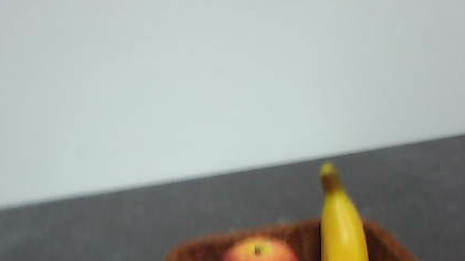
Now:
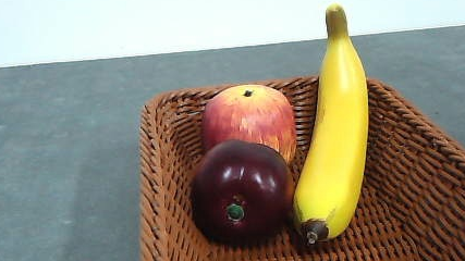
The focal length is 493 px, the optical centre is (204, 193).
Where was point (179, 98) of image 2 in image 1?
[196, 250]
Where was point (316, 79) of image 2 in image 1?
[318, 227]
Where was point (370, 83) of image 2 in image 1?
[369, 228]
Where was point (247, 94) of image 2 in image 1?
[257, 251]
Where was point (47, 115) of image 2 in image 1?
[75, 255]
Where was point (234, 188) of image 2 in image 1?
out of view
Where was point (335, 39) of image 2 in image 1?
[332, 195]
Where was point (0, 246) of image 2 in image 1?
out of view
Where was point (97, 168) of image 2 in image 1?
out of view
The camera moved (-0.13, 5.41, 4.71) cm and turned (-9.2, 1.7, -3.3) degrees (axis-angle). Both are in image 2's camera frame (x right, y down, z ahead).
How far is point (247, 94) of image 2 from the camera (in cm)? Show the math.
Match in image 1: (257, 251)
Lens distortion: small
Corrected for the turn = (257, 251) rotated by (9.2, -1.7, 3.3) degrees = (241, 174)
Shift in y = 174 - 94 = 80 px
Pixels from centre = 174 - 193 = -19 px
Depth = (focal length * move down - pixels from centre * move ahead) / shift = (493 * 5.41 - (-19) * 4.71) / 80 = (2667.13 - (-89.49)) / 80 = 2756.62 / 80 = 34.5 cm
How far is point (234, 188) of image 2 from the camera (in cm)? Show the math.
Match in image 1: out of view, so can't triangulate
Depth: about 28.9 cm
